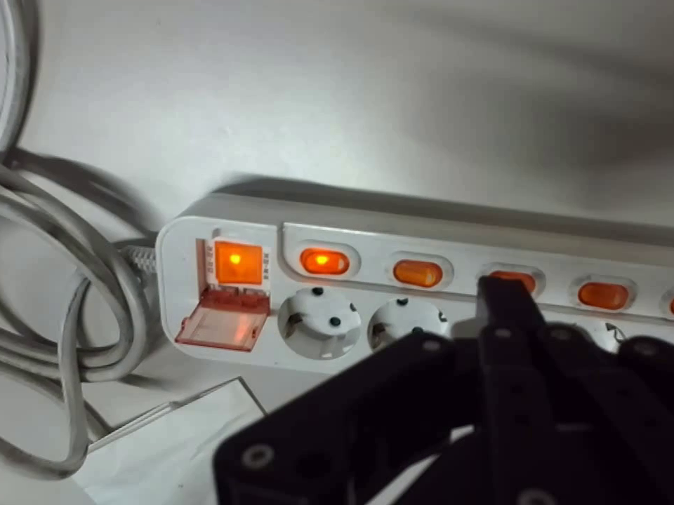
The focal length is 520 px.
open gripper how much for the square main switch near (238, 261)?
My estimate is 2.2 centimetres.
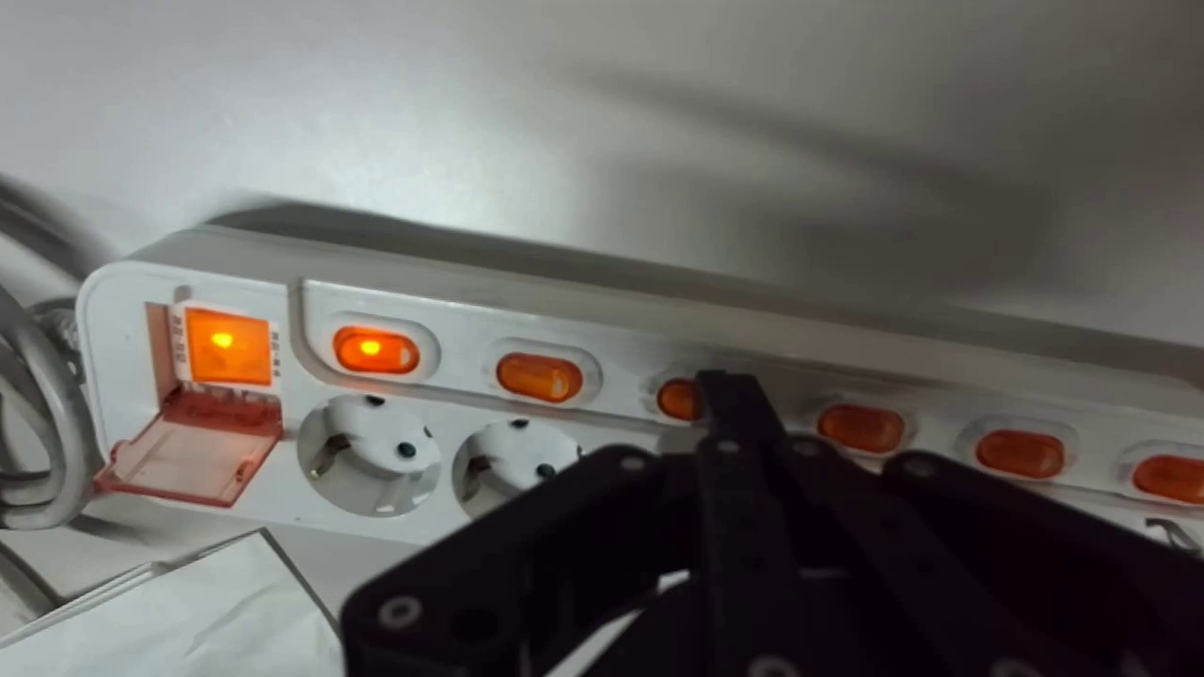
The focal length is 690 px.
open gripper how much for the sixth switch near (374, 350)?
My estimate is 1.3 centimetres.
